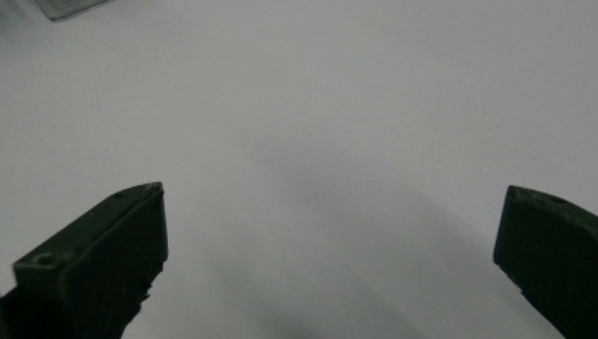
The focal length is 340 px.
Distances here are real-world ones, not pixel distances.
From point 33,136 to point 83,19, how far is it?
0.438 feet

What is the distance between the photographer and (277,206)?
6.18 inches

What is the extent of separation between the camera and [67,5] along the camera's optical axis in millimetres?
291

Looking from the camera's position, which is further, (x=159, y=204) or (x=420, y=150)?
(x=420, y=150)

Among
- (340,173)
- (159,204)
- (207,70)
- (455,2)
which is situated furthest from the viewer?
(455,2)

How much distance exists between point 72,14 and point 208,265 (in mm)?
270

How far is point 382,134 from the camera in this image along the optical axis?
18.0cm

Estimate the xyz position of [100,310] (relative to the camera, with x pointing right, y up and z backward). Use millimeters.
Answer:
(-37, -26, -61)

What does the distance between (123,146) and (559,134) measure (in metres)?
0.231

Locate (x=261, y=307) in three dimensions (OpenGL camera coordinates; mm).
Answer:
(-15, -53, -131)

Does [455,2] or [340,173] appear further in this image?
[455,2]

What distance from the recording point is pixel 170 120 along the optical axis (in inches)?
7.72

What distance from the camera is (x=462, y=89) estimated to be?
0.196 metres

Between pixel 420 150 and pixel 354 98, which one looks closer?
pixel 420 150

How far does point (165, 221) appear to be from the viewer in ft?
0.297

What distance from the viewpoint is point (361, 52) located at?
0.224 meters

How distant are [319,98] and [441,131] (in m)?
0.070

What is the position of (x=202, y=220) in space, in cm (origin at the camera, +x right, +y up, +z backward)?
(-4.4, -2.3, -15.5)

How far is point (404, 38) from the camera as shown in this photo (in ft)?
0.755

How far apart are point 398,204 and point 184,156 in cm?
11.2

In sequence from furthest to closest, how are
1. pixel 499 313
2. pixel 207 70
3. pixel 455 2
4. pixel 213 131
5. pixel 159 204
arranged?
pixel 455 2
pixel 207 70
pixel 213 131
pixel 499 313
pixel 159 204

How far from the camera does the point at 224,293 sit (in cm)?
13.5

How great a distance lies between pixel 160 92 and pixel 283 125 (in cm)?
8.6
